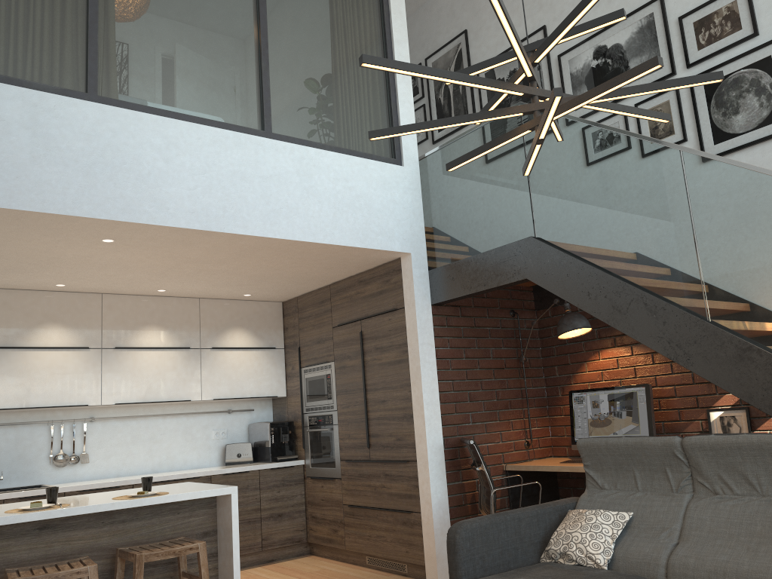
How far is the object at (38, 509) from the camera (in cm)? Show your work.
Edge pixels: (4, 512), (62, 506)
True size ≈ 30.6 cm
Size in the image = √((62 − 4)² + (512 − 506)²) = 58 px
Focal length ≈ 670 px
Depth = focal length × true size / size in the image = 670 × 30.6 / 58 = 353.5 cm
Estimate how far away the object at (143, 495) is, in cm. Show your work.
Edge pixels: (127, 496), (163, 492)
True size ≈ 20.6 cm
Size in the image = √((163 − 127)² + (496 − 492)²) = 36 px
Depth = focal length × true size / size in the image = 670 × 20.6 / 36 = 383.4 cm
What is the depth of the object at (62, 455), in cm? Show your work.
Edge pixels: (61, 423), (61, 467)
True size ≈ 37.1 cm
Size in the image = 467 − 423 = 44 px
Depth = focal length × true size / size in the image = 670 × 37.1 / 44 = 564.9 cm
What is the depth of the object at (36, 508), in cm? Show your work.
Edge pixels: (18, 509), (58, 505)
True size ≈ 20.8 cm
Size in the image = √((58 − 18)² + (509 − 505)²) = 40 px
Depth = focal length × true size / size in the image = 670 × 20.8 / 40 = 348.4 cm
